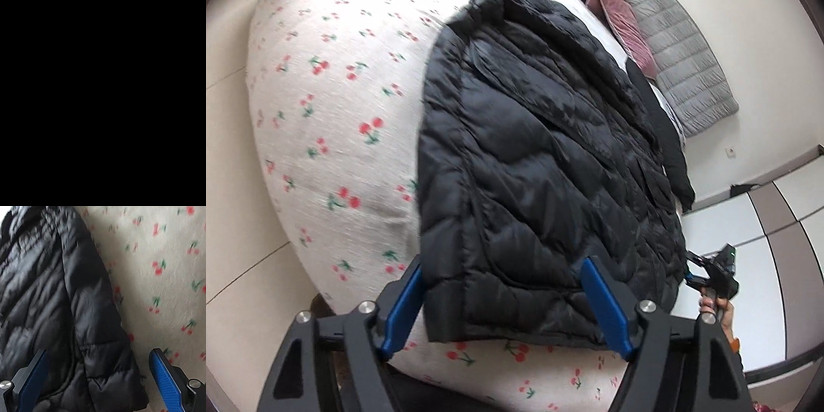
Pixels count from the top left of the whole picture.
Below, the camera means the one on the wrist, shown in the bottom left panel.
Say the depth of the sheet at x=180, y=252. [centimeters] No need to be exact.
About 12 cm from the camera.
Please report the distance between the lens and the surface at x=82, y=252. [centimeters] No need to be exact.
Around 16 cm.
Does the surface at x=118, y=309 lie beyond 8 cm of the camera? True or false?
True
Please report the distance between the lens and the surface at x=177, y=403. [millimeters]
Approximately 65 mm.
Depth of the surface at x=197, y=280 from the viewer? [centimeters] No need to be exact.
Approximately 11 cm.
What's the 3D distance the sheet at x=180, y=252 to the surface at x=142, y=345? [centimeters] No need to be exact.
Somewhere around 8 cm.
